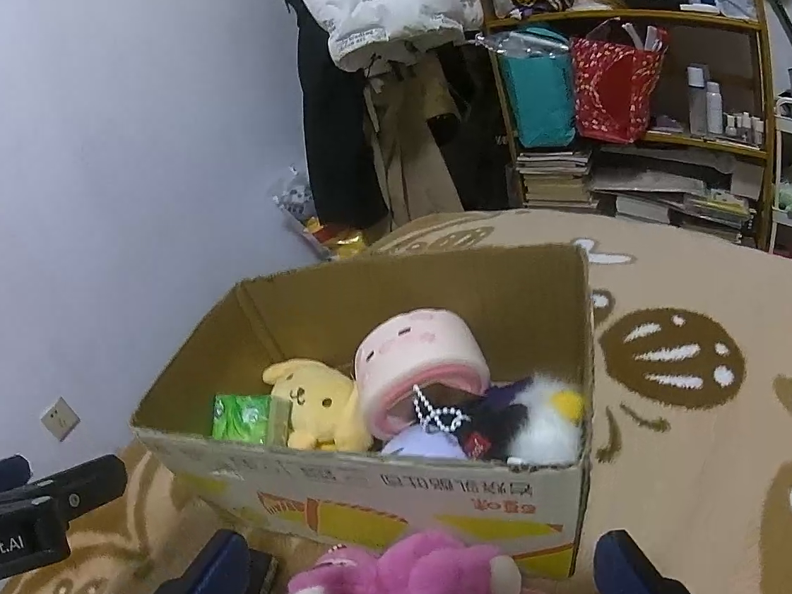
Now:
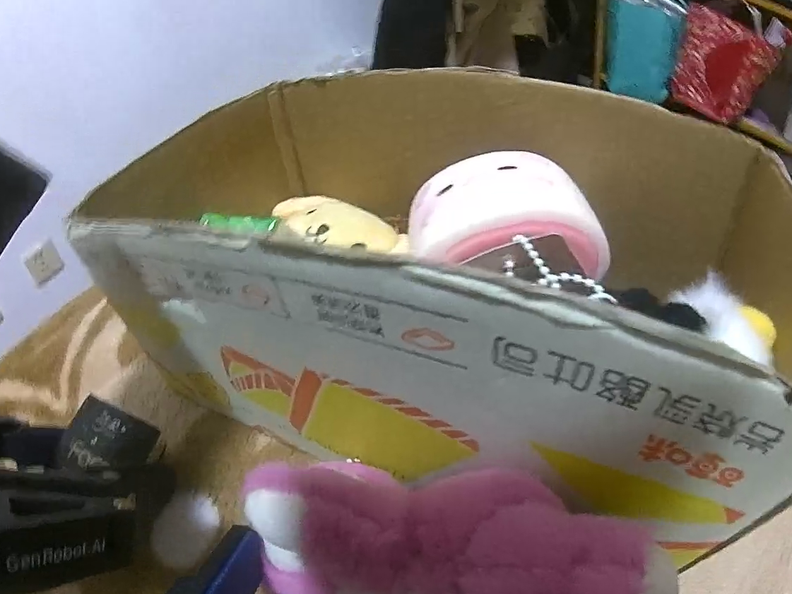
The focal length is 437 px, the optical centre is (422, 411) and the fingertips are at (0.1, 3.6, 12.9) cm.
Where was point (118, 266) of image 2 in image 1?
[180, 455]
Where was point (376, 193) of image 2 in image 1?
[330, 348]
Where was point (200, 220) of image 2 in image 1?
[216, 404]
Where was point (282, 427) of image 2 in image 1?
[305, 531]
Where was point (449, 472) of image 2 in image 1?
[396, 540]
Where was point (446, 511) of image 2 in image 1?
[394, 568]
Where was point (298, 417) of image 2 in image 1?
[312, 523]
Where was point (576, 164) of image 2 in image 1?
[457, 302]
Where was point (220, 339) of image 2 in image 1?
[255, 488]
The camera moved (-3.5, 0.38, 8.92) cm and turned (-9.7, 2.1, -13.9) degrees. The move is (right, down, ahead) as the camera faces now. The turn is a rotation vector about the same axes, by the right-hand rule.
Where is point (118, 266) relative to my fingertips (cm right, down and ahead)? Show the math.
Match in image 1: (180, 455)
Lens distortion: too large to triangulate
Depth by eye ~ 11.0 cm
Right of the camera ~ -9.8 cm
Down from the camera ~ -4.7 cm
From the fingertips = (right, down, depth) - fingertips = (-9.8, -4.7, 11.0) - (0.1, 3.6, 12.9) = (-9.9, -8.3, -1.9) cm
Between the fingers? no
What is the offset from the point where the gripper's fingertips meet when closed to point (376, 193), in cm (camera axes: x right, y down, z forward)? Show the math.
Match in image 1: (330, 348)
Lens distortion: too large to triangulate
Depth by eye ~ 22.1 cm
Right of the camera ~ -2.6 cm
Down from the camera ~ -12.1 cm
From the fingertips = (right, down, depth) - fingertips = (-2.6, -12.1, 22.1) - (0.1, 3.6, 12.9) = (-2.7, -15.7, 9.2) cm
Between the fingers? no
